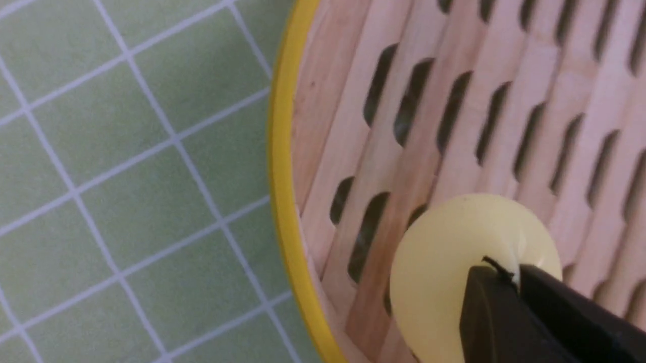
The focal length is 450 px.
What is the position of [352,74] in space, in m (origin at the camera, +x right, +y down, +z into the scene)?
(0.010, -0.042, 0.170)

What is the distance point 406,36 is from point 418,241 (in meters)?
0.082

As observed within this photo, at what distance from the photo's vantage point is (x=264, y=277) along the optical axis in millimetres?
195

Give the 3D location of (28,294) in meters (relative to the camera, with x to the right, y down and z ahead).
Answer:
(-0.125, 0.045, 0.193)

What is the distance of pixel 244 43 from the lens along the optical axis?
195 millimetres

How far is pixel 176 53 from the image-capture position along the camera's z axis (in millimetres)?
195

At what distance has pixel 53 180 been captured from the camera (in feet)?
0.633

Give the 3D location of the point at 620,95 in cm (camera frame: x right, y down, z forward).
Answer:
(11.1, -3.5, 17.4)

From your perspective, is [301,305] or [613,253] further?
[613,253]

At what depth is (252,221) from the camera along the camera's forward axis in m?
0.195

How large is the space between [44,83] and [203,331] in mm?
125

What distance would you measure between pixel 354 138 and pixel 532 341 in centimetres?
10.0

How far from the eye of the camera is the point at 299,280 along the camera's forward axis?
0.130 metres

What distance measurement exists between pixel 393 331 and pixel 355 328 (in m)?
0.014

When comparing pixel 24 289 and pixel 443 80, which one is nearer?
pixel 443 80

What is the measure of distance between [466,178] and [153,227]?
0.129m

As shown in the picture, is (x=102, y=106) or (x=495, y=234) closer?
(x=495, y=234)

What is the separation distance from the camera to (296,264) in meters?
0.130

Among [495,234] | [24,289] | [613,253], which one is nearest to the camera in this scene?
[495,234]

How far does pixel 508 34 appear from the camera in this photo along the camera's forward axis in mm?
174

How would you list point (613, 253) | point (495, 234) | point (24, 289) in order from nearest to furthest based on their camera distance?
1. point (495, 234)
2. point (613, 253)
3. point (24, 289)

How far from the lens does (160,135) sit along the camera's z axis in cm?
19.4

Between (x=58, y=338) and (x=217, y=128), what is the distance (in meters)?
0.111
